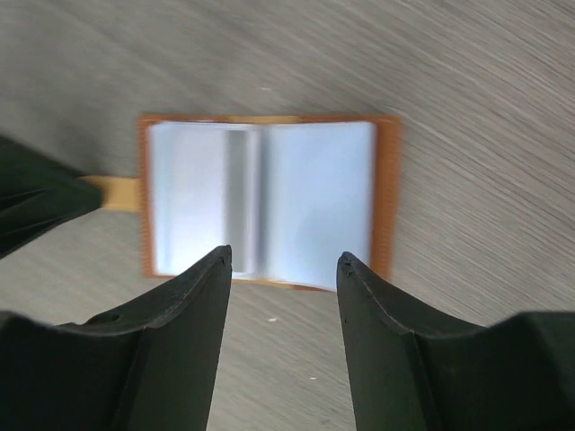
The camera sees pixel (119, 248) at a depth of 23.1 cm.
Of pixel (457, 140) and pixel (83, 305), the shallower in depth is pixel (457, 140).
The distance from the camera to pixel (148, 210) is 22.5 cm.
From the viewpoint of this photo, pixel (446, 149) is 20.7 cm away.
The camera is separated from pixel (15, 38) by 21.5 cm.
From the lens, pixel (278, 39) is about 20.5 cm away.
